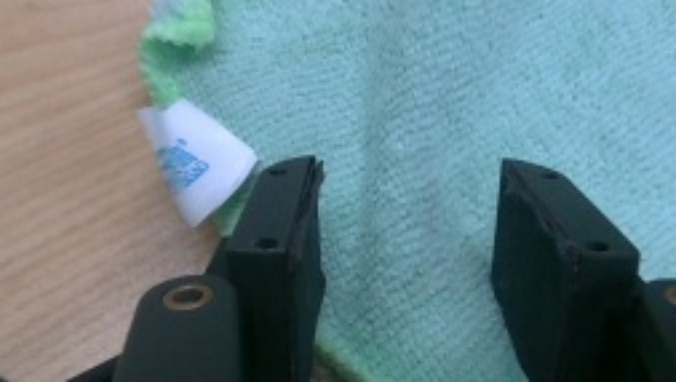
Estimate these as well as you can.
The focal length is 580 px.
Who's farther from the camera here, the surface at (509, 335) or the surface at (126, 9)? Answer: the surface at (126, 9)
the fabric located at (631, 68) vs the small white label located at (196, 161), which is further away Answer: the fabric
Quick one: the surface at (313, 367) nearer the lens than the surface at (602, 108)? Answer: yes
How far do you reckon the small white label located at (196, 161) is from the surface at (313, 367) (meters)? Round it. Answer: around 0.04 m
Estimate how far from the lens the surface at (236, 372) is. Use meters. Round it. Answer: around 0.06 m
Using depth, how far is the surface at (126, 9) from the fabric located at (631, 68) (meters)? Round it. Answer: around 0.12 m
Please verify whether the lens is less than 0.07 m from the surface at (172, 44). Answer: no
